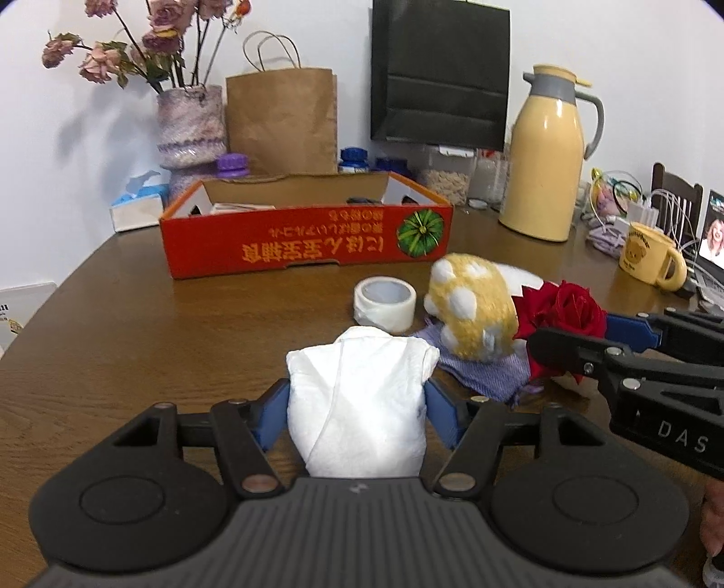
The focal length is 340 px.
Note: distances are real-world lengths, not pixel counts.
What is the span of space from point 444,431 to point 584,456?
0.055 meters

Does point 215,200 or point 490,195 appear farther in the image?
point 490,195

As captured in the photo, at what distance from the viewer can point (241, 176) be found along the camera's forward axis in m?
0.533

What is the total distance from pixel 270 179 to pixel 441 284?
382mm

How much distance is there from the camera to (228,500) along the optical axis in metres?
0.053

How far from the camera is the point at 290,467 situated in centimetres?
16.1

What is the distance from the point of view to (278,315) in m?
0.287

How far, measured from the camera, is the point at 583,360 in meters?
0.123

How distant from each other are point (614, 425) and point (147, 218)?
646mm

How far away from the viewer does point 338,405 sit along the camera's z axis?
0.130 metres

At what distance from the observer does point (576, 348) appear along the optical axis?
5.15 inches

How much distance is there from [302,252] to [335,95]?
40.2cm

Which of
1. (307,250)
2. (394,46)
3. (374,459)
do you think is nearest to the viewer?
(374,459)

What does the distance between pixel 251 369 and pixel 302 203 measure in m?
0.385

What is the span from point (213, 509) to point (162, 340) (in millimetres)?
239

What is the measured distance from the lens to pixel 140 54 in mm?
376

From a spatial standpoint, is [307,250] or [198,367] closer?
[198,367]

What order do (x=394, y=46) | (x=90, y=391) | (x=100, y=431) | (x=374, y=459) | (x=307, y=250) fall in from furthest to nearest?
(x=394, y=46)
(x=307, y=250)
(x=90, y=391)
(x=100, y=431)
(x=374, y=459)

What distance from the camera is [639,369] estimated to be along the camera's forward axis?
0.093m

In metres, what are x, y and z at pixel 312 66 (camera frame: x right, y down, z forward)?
(-0.095, -0.474, 0.556)

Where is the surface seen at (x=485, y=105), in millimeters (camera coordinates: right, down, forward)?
(245, -385, 548)

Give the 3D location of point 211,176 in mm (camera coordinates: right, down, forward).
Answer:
(-269, -228, 543)
